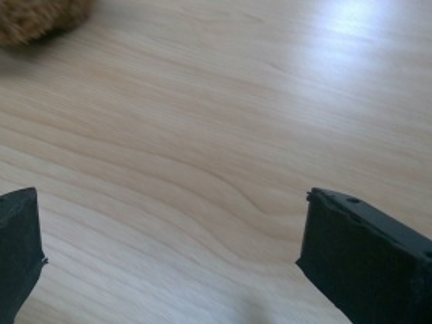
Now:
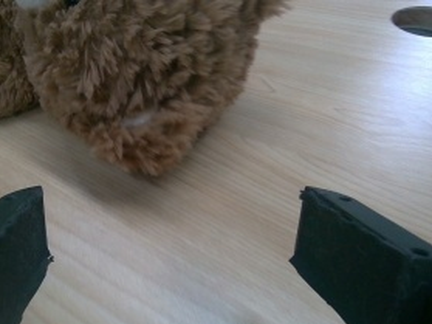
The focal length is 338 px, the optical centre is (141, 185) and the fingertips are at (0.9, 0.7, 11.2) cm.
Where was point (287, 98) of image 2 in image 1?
[143, 2]
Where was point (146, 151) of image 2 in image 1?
[9, 14]
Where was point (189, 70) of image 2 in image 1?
out of view
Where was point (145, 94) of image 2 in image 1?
out of view
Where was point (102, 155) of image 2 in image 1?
out of view
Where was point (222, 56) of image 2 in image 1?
out of view
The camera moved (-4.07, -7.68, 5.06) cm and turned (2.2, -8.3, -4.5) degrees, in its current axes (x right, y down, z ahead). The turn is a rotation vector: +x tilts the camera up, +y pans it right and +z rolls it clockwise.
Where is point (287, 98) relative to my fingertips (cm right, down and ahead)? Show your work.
Match in image 1: (143, 2)
Lens distortion: small
Corrected for the turn = (143, 2) rotated by (-2.2, 8.3, 4.5) degrees = (206, 19)
Disparity in x = 206 - 287 = -81 px
Pixels from centre = 206 - 141 = 65 px
Depth = (focal length * move right - pixels from centre * move ahead) / disparity = (338 * (-4.07) - 65 * 5.06) / (-81) = (-1375.66 - 328.9) / (-81) = -1704.56 / (-81) = 21.0 cm
Right of the camera = (x - centre x) * depth / focal length = (287 - 141) * 21.0 / 338 = 9.1 cm
Down from the camera = (y - centre y) * depth / focal length = (98 - 185) * 21.0 / 338 = -5.4 cm
From the fingertips = (right, down, depth) - fingertips = (9.1, -5.4, 21.0) - (0.9, 0.7, 11.2) = (8.2, -6.1, 9.8) cm
Between the fingers? no
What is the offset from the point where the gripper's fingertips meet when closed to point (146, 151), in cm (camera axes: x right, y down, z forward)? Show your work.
Match in image 1: (9, 14)
Lens distortion: small
Corrected for the turn = (9, 14) rotated by (-2.2, 8.3, 4.5) degrees = (77, 29)
Disparity in y = 29 - 151 = -122 px
Pixels from centre = 29 - 185 = -156 px
Depth = (focal length * move down - pixels from centre * move ahead) / disparity = (338 * (-7.68) - (-156) * 5.06) / (-122) = (-2595.84 - (-789.36)) / (-122) = -1806.48 / (-122) = 14.8 cm
Right of the camera = (x - centre x) * depth / focal length = (146 - 141) * 14.8 / 338 = 0.2 cm
Down from the camera = (y - centre y) * depth / focal length = (151 - 185) * 14.8 / 338 = -1.5 cm
From the fingertips = (right, down, depth) - fingertips = (0.2, -1.5, 14.8) - (0.9, 0.7, 11.2) = (-0.7, -2.2, 3.6) cm
Between the fingers? no
